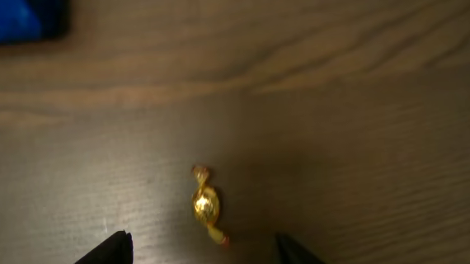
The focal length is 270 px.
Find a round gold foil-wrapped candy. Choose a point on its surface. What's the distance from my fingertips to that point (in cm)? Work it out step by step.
Where the fingertips would meet: pixel (206, 234), depth ≈ 9.9 cm
Round gold foil-wrapped candy: pixel (205, 201), depth ≈ 18.5 cm
Ahead = object depth - fingertip depth = 18.5 - 9.9 = 8.6 cm
Right of the fingertips ≈ 0.0 cm
Down from the fingertips ≈ 0.4 cm
Total distance = √(ahead² + right² + down²) = √(8.6² + 0.0² + 0.4²) = 8.6 cm
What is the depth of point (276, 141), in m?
0.207
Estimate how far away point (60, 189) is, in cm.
19.5
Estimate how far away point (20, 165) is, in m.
0.195
